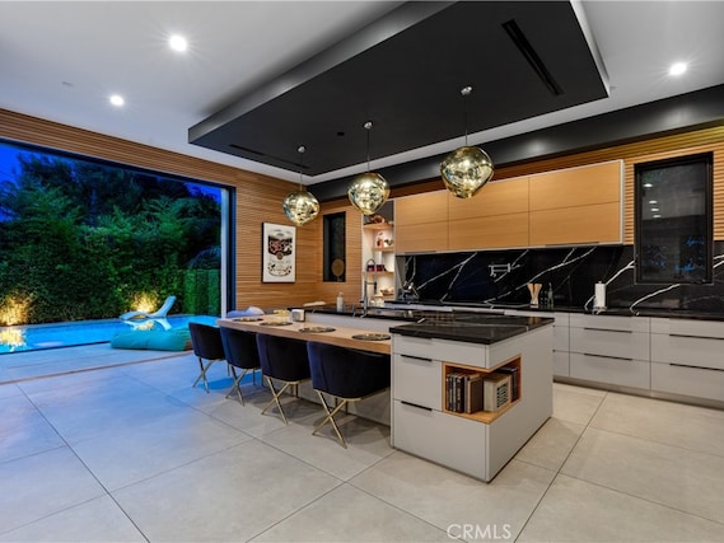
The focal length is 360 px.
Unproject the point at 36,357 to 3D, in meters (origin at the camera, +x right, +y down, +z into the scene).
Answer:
(-4.84, 1.29, 5.38)

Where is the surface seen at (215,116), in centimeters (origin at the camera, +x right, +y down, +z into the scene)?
(-158, -168, 389)

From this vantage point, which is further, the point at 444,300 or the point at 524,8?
the point at 444,300

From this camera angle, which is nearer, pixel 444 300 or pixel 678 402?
pixel 678 402

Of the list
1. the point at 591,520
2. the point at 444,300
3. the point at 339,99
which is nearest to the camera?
the point at 591,520

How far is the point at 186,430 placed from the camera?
2.89 m

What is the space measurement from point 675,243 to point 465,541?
4.12 m

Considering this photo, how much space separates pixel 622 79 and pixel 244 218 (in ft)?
17.3

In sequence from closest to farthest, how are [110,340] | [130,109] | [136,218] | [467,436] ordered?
[467,436]
[130,109]
[110,340]
[136,218]

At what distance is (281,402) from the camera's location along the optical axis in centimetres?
359

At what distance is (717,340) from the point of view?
3260 millimetres

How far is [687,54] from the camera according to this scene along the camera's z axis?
2827 mm

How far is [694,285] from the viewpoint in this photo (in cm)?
384

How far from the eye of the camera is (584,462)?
7.78 ft

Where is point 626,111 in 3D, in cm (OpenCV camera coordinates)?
(280, -169, 379)

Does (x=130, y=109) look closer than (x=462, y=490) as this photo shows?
No

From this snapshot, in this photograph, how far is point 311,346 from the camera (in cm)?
270

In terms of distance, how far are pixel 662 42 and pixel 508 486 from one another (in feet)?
10.9

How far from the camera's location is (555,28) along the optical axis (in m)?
2.20

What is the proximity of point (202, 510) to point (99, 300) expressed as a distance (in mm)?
8972

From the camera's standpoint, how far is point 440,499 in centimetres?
198

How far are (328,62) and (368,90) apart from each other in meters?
0.42

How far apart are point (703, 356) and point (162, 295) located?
10.7 metres
